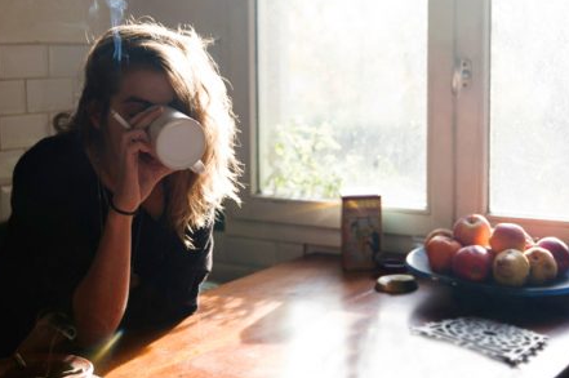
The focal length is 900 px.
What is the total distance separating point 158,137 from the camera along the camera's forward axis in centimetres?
162

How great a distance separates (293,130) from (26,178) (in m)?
1.01

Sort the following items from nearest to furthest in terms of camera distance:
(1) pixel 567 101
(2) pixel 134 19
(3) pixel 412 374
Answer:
(3) pixel 412 374 → (1) pixel 567 101 → (2) pixel 134 19

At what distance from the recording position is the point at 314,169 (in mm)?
2640

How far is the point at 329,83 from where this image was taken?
2595 millimetres

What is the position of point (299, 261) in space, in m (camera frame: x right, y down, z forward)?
(0.04, 0.20, 2.50)

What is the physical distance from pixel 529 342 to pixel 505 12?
0.92m

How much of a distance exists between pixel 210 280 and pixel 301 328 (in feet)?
3.34

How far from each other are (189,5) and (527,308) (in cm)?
143

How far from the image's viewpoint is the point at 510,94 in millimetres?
2293

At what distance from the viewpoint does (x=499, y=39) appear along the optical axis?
7.52 feet

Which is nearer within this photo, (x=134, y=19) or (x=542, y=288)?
(x=542, y=288)

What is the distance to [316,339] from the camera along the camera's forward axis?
1.78 meters

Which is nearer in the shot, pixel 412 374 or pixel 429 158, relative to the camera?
pixel 412 374

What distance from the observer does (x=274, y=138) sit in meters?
2.71

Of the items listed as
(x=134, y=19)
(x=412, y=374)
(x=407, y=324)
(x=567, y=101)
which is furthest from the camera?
(x=134, y=19)

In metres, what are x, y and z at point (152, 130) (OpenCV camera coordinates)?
(-0.24, -0.11, 1.64)

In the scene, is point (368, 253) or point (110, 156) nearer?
point (110, 156)

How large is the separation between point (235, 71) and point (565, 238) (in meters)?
1.09

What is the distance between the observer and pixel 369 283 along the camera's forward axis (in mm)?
2232

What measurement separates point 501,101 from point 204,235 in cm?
86

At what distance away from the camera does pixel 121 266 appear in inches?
69.6

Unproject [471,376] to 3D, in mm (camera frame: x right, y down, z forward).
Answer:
(325, 325, 1580)
